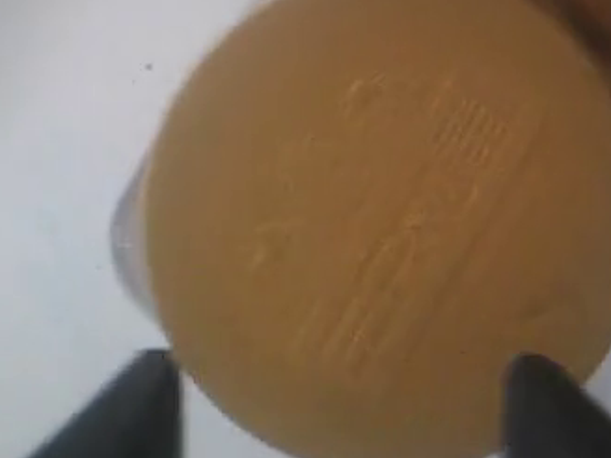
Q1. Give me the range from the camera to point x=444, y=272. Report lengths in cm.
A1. 15.1 cm

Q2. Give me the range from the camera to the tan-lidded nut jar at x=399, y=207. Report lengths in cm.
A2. 15.0 cm

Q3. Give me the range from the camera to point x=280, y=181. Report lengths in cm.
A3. 14.9 cm

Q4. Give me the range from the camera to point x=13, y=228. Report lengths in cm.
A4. 31.5 cm

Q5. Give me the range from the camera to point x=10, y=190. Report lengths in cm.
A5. 31.4 cm

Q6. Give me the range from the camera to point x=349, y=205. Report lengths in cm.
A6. 14.9 cm

